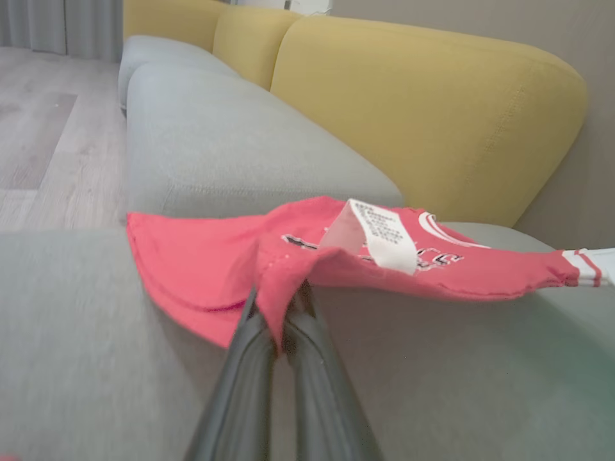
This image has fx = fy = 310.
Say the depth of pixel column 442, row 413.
20.4 centimetres
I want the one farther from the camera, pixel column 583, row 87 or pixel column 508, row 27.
pixel column 508, row 27
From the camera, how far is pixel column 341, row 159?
74.6 centimetres
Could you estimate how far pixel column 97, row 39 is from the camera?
277.0 centimetres
